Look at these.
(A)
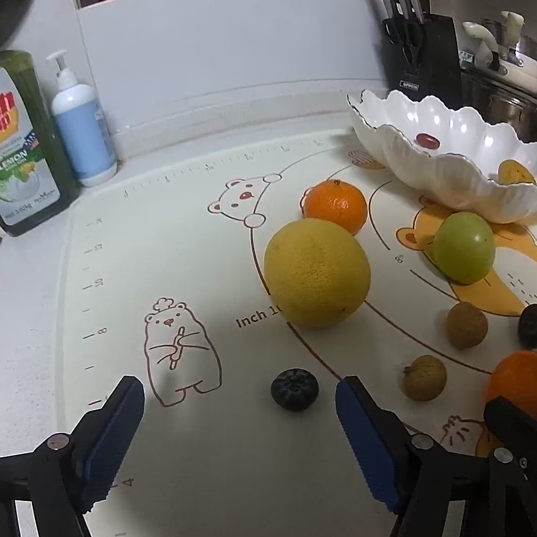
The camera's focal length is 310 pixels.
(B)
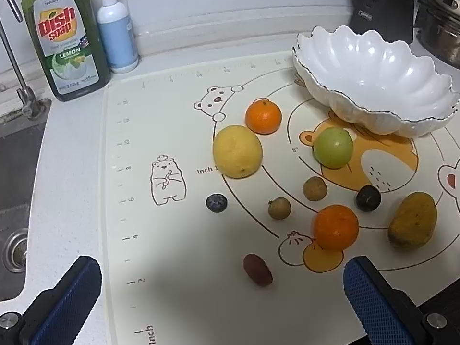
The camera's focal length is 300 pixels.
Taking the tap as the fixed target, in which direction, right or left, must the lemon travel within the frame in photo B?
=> left
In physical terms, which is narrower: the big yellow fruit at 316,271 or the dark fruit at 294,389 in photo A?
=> the dark fruit
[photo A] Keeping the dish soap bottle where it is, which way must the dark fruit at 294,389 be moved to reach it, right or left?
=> left
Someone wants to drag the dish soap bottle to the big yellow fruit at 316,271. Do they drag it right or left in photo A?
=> right
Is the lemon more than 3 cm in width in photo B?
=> yes
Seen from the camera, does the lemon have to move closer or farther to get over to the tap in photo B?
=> farther
